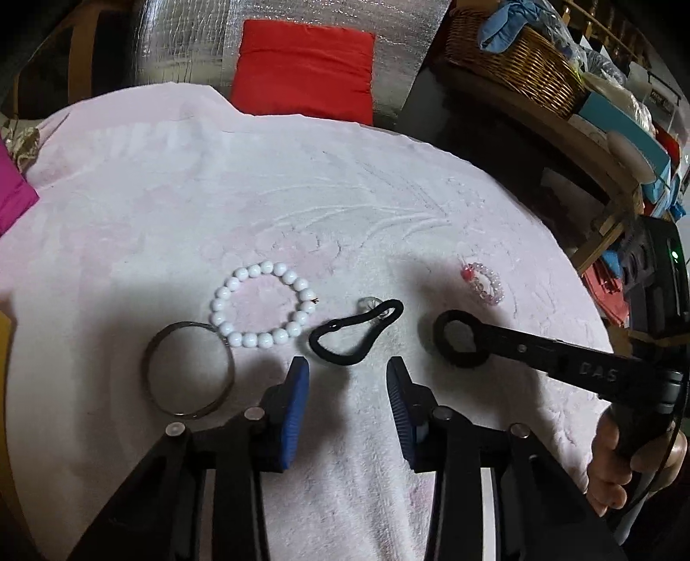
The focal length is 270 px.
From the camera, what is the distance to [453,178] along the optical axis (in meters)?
0.41

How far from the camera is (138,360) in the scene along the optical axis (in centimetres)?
12.0

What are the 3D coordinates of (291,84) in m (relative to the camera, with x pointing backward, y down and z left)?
(-0.505, -0.538, 0.135)

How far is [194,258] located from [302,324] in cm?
9.7

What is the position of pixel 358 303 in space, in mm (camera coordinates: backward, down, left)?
(-184, 4, -10)

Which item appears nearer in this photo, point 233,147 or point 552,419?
point 552,419

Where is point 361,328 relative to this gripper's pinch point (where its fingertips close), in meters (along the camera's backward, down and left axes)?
(-0.043, -0.014, -0.011)

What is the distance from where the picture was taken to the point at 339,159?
329mm

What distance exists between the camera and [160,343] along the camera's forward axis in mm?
132

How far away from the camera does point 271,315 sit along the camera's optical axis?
0.16 metres

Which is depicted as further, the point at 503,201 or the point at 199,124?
the point at 503,201

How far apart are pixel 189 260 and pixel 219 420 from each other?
11.5 cm

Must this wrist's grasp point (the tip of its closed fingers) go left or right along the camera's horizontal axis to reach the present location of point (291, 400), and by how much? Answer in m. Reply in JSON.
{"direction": "left", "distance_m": 0.018}

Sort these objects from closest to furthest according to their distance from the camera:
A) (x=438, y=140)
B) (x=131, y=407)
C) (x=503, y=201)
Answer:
1. (x=131, y=407)
2. (x=503, y=201)
3. (x=438, y=140)

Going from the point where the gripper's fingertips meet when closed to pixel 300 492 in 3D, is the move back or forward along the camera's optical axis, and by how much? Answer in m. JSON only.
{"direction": "back", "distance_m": 0.024}

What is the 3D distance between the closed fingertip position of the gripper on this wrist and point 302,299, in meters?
0.06

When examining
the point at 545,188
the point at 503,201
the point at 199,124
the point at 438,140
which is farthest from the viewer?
the point at 438,140

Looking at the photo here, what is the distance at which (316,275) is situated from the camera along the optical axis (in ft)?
0.62

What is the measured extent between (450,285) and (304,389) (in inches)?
6.66

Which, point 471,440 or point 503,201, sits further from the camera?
point 503,201

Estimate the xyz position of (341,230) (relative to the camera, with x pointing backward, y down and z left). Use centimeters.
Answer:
(-22.5, -5.7, 0.3)

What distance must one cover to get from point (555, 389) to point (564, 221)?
689 mm

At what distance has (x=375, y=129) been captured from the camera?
21.83 inches

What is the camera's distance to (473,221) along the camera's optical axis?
0.32 metres

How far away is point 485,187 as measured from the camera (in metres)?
0.46

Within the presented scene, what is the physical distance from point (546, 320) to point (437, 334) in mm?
188

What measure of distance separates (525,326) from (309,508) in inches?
9.84
